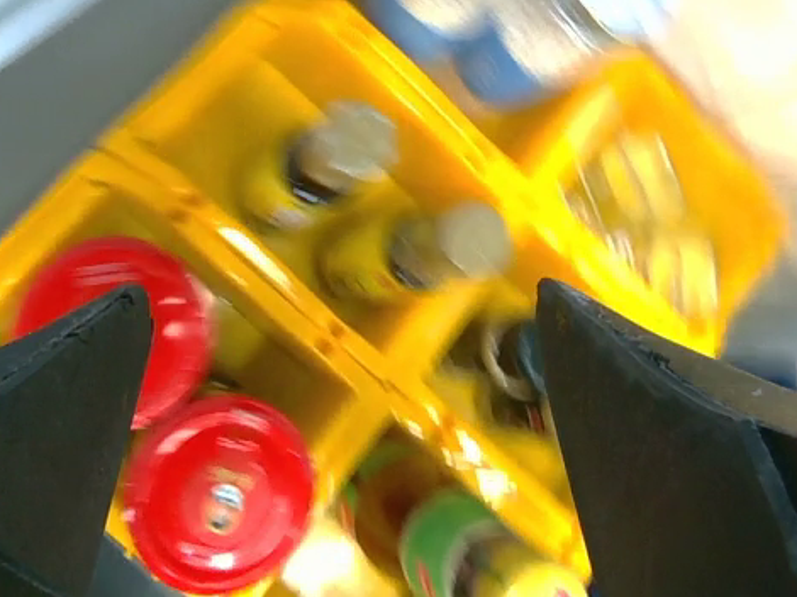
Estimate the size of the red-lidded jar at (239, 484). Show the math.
Actual size ≈ 6.3 cm
Opposite edges: (133, 538), (306, 451)
Size in the image = √((306 − 133)² + (538 − 451)²) = 194 px
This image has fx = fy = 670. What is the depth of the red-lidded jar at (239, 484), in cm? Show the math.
Distance = focal length × actual size / size in the image = 670 × 6.3 / 194 = 21.8 cm
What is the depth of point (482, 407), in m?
0.349
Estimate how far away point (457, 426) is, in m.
0.310
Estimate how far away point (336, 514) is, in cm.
30.9
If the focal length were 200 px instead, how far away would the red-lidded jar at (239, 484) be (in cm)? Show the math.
Distance = focal length × actual size / size in the image = 200 × 6.3 / 194 = 6.5 cm
